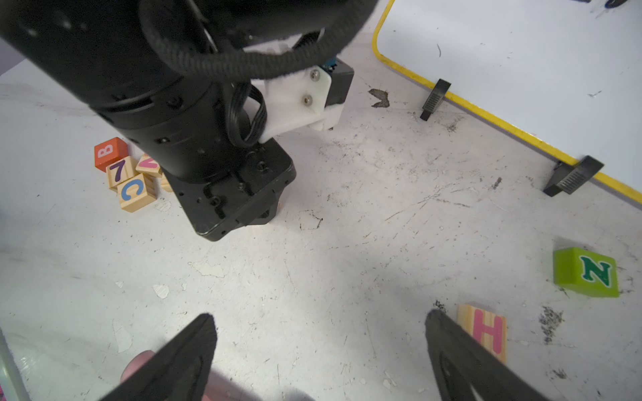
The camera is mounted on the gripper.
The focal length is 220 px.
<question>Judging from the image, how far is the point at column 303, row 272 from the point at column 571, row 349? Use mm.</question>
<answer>About 221 mm apart.</answer>
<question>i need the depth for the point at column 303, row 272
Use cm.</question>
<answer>Estimated at 21.4 cm.</answer>
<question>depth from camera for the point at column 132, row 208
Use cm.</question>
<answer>Its depth is about 24.8 cm.</answer>
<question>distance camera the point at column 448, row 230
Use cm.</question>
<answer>Approximately 21.7 cm.</answer>
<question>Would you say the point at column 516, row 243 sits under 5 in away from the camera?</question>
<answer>no</answer>
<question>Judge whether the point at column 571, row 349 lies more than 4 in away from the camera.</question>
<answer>yes</answer>
